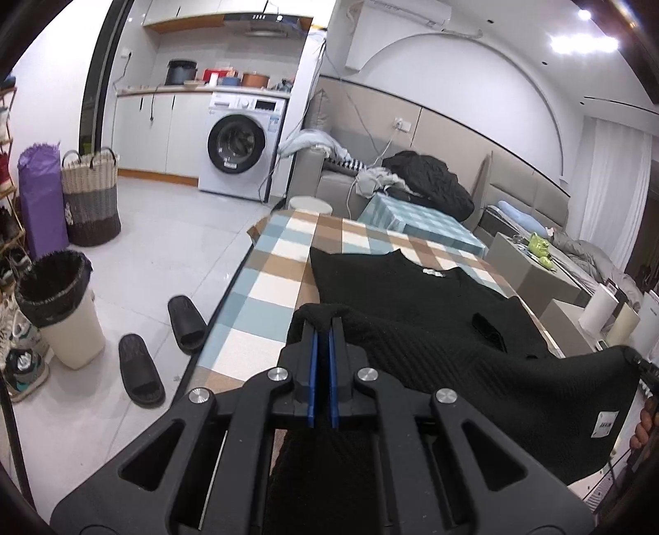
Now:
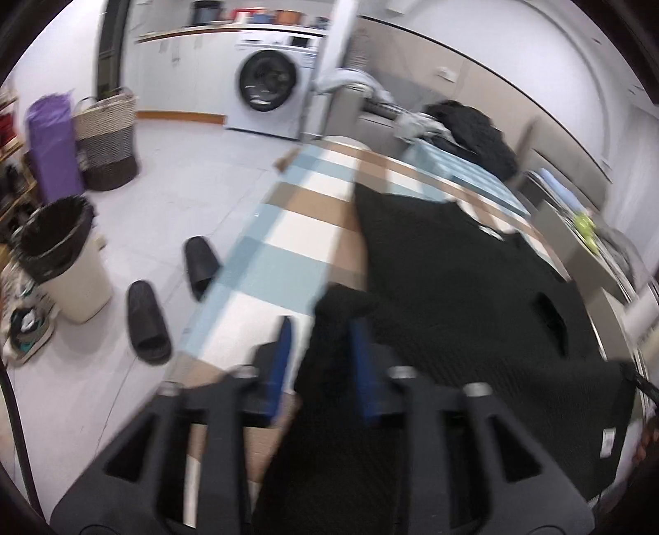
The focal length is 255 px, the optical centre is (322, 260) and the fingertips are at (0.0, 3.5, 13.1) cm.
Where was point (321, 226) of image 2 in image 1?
[289, 283]
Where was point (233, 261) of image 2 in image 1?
[226, 309]
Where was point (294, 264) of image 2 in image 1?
[271, 311]
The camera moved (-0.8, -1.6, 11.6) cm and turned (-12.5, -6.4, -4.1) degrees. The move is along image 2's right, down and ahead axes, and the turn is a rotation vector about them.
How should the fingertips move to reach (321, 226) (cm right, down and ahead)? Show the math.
Match in image 1: (289, 283)
Lens distortion: small
Without the rotation = (289, 283) rotated by (12.5, 6.4, 4.1) degrees = (318, 226)
Parallax in x = 318 - 321 = -3 px, too small to triangulate
Depth ≈ 30.9 cm
Right of the camera = (x - centre x) * depth / focal length = (321 - 322) * 30.9 / 255 = -0.1 cm
Down from the camera = (y - centre y) * depth / focal length = (226 - 260) * 30.9 / 255 = -4.1 cm
Offset = (right, down, depth) - fingertips = (-0.1, -4.1, 30.9) - (0.0, 3.5, 13.1) = (-0.1, -7.6, 17.8) cm
Between the fingers? no
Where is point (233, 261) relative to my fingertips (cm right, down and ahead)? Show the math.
Match in image 1: (226, 309)
Lens distortion: too large to triangulate
Depth ≈ 23.5 cm
Right of the camera ≈ -8.5 cm
Down from the camera ≈ 0.1 cm
Offset = (right, down, depth) - fingertips = (-8.5, 0.1, 23.5) - (0.0, 3.5, 13.1) = (-8.5, -3.4, 10.4) cm
Between the fingers? no
